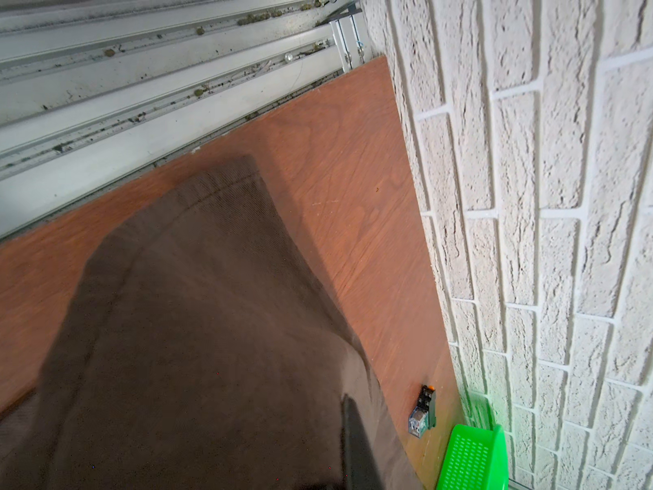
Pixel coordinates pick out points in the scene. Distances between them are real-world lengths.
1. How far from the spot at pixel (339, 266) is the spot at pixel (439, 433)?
~509 millimetres
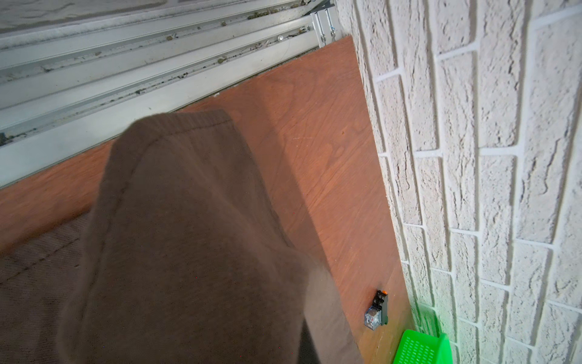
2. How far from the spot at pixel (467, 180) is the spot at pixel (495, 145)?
~70 millimetres
